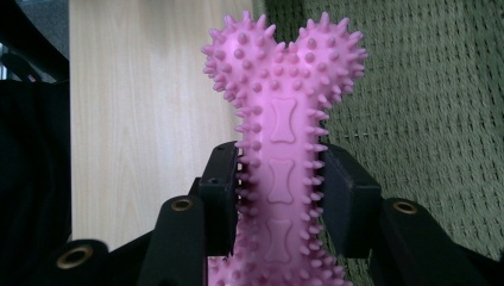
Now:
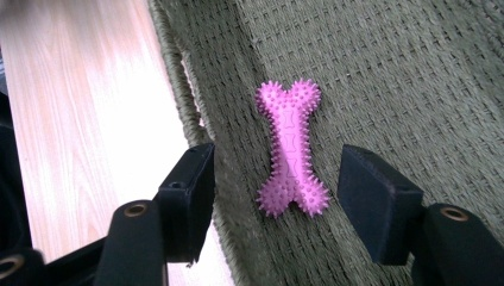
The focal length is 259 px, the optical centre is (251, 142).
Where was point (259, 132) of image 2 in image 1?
hidden
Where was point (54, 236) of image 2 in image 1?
[93, 203]
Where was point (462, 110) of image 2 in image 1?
[489, 190]
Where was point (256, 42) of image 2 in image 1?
hidden
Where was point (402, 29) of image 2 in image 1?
[456, 101]
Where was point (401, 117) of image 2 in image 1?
[433, 181]
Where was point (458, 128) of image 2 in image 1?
[481, 204]
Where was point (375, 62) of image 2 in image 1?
[423, 125]
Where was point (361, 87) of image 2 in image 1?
[406, 144]
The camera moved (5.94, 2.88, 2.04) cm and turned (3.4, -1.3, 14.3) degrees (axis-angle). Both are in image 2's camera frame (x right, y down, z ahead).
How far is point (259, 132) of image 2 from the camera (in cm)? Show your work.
Same point in image 1: hidden, so can't triangulate
Depth by eye ≈ 24.8 cm
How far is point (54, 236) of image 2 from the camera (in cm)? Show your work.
Same point in image 1: (93, 203)
Lens distortion: small
With the camera's turn undone = (93, 203) rotated by (-3.4, 1.3, -14.3) degrees = (120, 255)
Disparity in x = 120 − 54 = 66 px
Pixels from centre = 120 − 251 = -131 px
Depth = (focal length × move right − pixels from centre × move ahead) ÷ disparity = (259 × 5.94 − (-131) × 2.04) ÷ 66 = (1538.46 − (-267.24)) ÷ 66 = 1805.7 ÷ 66 = 27.4 cm
